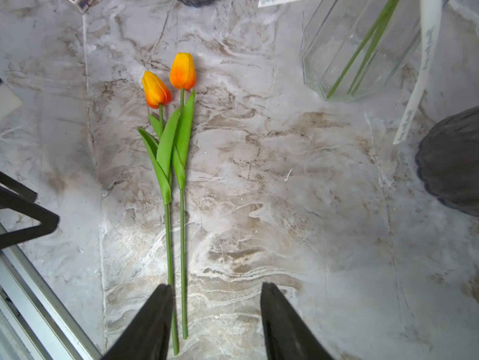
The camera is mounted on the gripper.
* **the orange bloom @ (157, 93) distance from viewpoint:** 26.2 centimetres.
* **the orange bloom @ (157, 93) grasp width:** 2.8 centimetres.
